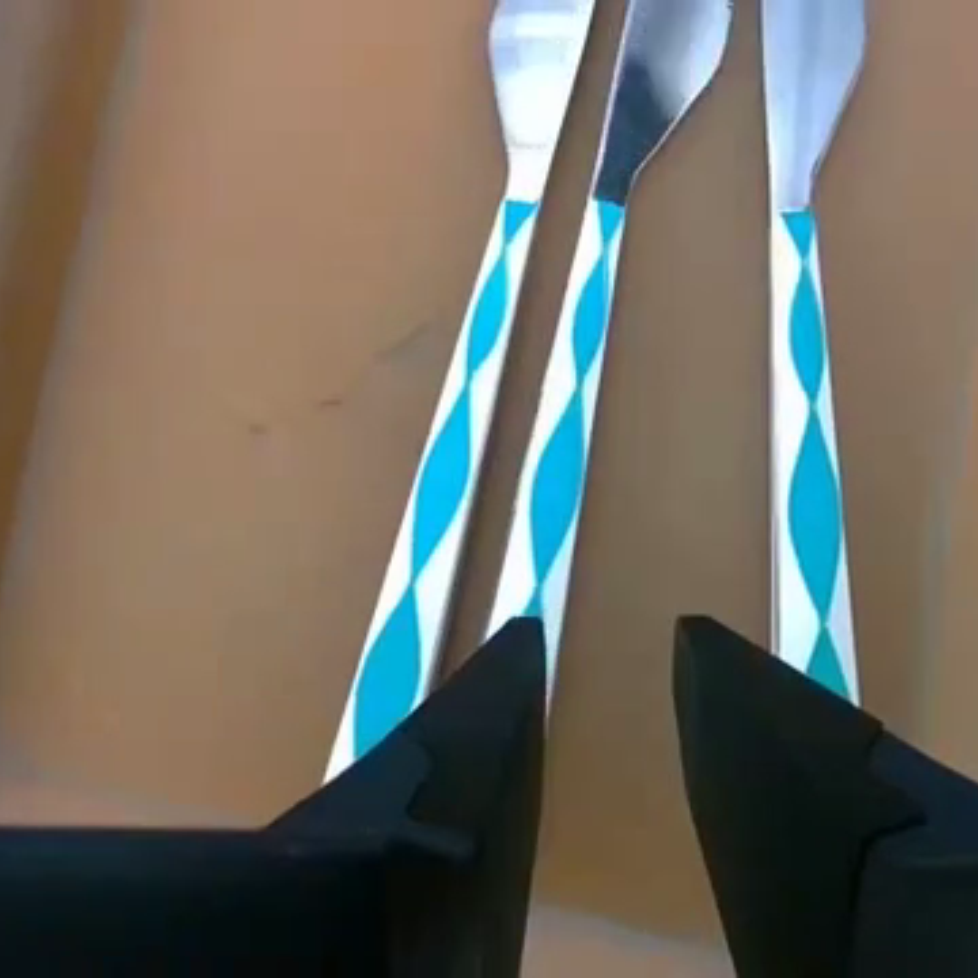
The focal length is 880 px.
If the picture were mirrored horizontally, on which side of the like knife near (816, 628) would the white-and-teal patterned handle near (560, 457) show up, right or left? -> right
Which way, right or left, would the white-and-teal patterned handle near (560, 457) travel in the picture if someone kicked it straight away from the like knife near (816, 628)? -> left
